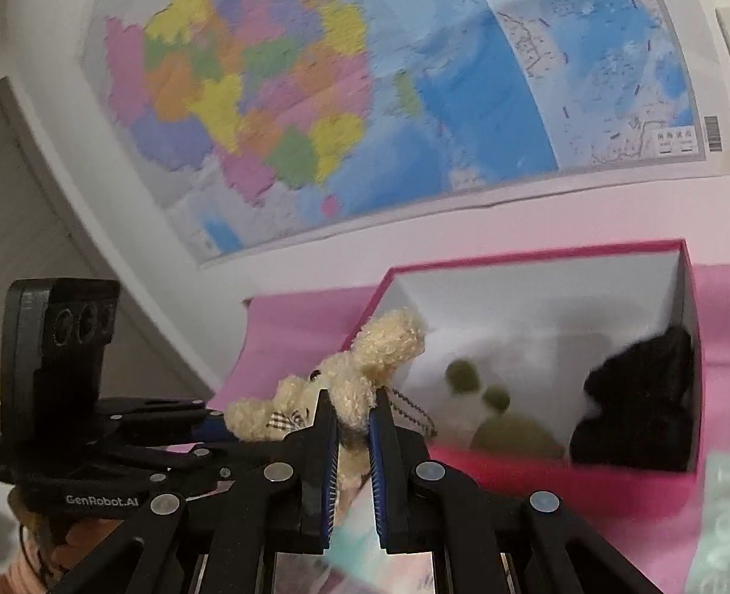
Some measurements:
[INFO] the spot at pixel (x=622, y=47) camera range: 6.5 inches
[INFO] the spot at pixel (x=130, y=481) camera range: 4.0 inches
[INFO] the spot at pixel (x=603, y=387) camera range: 8.6 inches
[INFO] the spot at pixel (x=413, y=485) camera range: 2.9 inches
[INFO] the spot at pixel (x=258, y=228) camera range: 22.2 inches
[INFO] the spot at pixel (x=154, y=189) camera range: 27.3 inches
